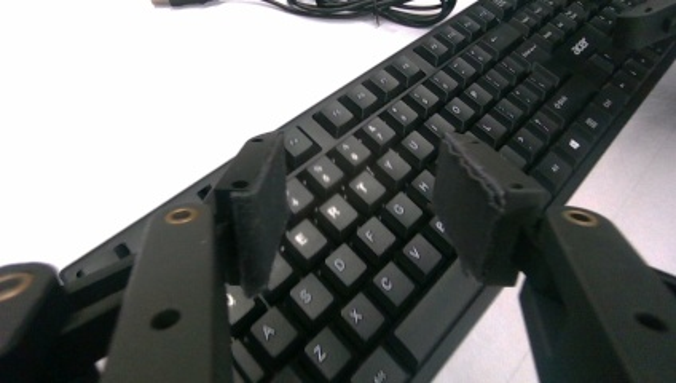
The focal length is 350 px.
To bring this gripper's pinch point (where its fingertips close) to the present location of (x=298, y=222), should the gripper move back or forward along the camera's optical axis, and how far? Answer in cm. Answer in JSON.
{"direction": "forward", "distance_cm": 4.6}

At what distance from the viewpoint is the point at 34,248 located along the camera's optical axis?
0.151m

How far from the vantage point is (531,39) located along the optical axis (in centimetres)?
23.2

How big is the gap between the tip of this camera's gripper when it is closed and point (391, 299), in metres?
0.060

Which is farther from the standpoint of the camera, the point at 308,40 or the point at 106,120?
the point at 308,40

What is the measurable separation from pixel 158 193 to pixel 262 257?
110 millimetres

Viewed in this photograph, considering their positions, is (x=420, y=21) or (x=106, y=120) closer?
(x=106, y=120)

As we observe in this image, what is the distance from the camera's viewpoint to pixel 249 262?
0.085 m

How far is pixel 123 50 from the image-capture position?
21.5 cm

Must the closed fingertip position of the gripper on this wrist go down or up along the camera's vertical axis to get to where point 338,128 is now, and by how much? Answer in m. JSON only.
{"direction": "up", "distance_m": 0.027}

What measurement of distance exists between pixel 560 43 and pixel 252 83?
212 mm

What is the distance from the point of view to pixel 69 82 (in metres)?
0.198

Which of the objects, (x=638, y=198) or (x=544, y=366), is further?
(x=638, y=198)

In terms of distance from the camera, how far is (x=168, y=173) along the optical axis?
6.93 inches

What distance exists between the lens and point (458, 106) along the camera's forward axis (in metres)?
0.193

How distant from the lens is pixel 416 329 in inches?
5.37

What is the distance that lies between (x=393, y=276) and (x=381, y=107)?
0.310 ft

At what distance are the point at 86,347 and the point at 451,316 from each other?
0.403ft

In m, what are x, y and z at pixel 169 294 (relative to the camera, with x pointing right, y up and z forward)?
(-0.028, -0.017, 0.058)

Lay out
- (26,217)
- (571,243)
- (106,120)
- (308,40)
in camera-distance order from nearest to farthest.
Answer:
(571,243) → (26,217) → (106,120) → (308,40)

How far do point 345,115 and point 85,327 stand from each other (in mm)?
141

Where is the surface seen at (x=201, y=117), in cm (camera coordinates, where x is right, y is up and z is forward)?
(-7.7, 4.2, 19.6)

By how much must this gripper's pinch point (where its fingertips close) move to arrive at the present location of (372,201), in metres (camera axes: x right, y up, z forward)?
(0.011, -0.009, 0.050)

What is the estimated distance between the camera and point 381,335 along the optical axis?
13.7 centimetres

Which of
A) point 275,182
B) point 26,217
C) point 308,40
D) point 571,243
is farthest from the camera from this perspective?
point 308,40

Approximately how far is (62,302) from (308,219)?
0.098m

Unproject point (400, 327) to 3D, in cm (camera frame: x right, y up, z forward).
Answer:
(2.5, -5.3, 13.6)
